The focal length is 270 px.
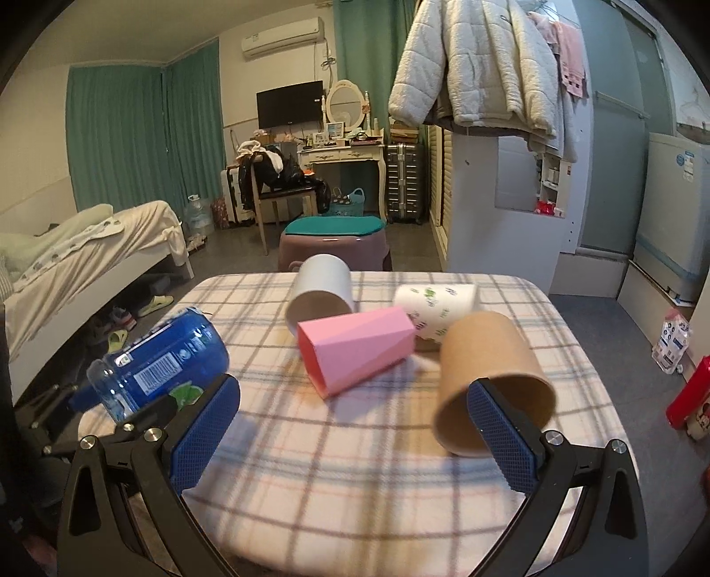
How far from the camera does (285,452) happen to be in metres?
0.184

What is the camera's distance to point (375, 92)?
2039mm

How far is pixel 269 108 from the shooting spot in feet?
7.359

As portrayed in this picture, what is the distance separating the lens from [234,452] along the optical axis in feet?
0.597

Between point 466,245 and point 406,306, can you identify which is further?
point 466,245

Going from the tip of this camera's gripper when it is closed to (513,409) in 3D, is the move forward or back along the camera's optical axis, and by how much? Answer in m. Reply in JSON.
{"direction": "back", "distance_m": 0.051}

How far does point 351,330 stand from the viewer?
0.724ft

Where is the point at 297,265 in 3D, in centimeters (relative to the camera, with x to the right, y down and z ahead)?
(-16.6, -9.6, 78.3)

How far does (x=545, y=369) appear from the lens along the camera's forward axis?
22.6 centimetres

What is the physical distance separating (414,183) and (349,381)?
2.212 metres

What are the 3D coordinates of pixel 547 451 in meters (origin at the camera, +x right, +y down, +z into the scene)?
(0.057, 0.045, 0.057)

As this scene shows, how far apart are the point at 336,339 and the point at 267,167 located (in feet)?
5.695

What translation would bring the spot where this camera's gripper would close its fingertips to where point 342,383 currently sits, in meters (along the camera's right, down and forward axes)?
(-0.011, 0.032, 0.084)

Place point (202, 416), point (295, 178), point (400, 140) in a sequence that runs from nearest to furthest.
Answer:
point (202, 416)
point (295, 178)
point (400, 140)

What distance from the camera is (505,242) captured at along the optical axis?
1112 mm

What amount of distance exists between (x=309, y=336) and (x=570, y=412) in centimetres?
24.6

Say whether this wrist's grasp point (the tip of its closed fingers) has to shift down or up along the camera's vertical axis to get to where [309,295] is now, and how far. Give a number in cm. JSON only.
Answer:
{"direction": "up", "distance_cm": 3.9}

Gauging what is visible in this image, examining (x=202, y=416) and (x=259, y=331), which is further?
(x=259, y=331)

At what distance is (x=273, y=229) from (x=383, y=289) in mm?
2275

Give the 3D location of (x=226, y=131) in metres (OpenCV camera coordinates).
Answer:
(-1.507, -1.951, 2.506)

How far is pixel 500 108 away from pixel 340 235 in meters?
0.749

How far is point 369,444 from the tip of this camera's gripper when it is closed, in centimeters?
9.7

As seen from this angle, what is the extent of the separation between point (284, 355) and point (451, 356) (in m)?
0.176

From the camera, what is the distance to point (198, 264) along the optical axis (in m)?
1.889

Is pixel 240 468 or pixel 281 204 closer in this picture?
pixel 240 468

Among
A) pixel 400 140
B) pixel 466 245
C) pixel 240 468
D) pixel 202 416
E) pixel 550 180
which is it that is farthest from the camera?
pixel 550 180

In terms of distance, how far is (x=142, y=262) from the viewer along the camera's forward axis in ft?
3.985
